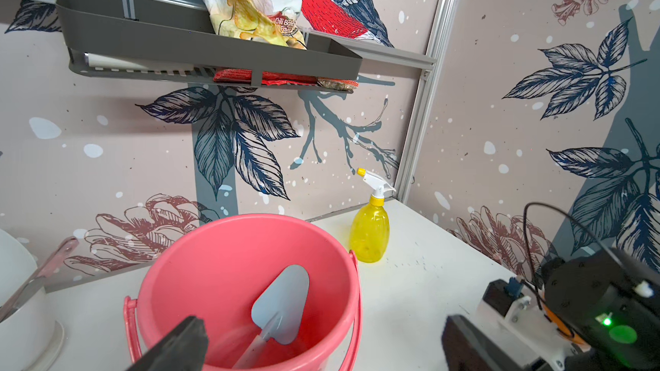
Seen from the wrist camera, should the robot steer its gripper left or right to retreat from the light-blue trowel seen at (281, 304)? right
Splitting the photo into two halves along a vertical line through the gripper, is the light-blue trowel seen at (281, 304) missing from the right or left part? right
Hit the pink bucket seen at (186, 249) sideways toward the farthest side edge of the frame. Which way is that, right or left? right
